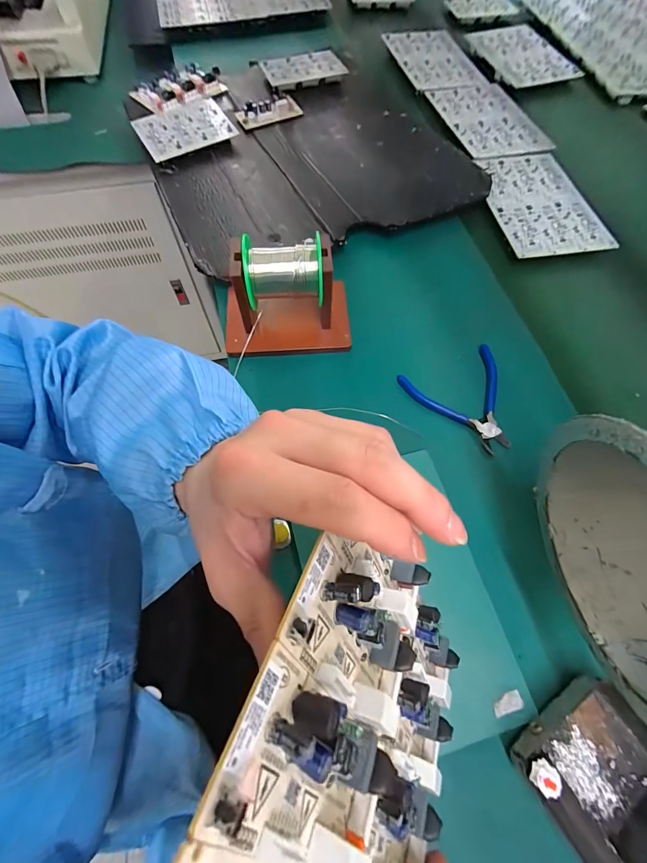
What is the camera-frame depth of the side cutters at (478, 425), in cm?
36.1
